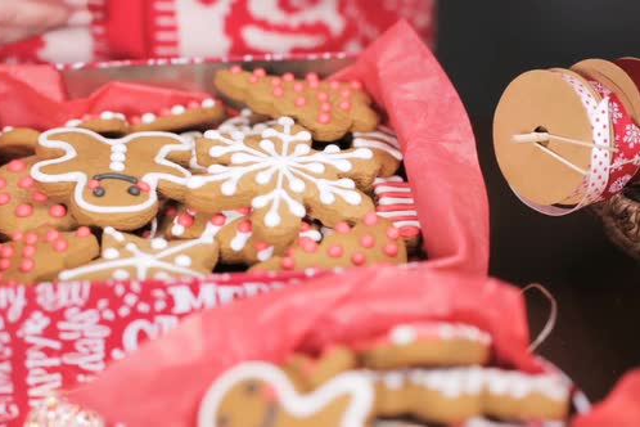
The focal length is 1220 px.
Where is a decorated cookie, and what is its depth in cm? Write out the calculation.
Pixel: (282, 179)
Endpoints: (192, 176), (369, 187)
Apparent size = √((369 − 192)² + (187 − 176)²) = 177 px
Actual size ≈ 8.5 cm
Distance from the camera = focal length × actual size / apparent size = 1220 × 8.5 / 177 = 58.6 cm
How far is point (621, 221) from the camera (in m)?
0.576
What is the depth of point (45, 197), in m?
0.590
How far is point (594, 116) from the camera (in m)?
0.537
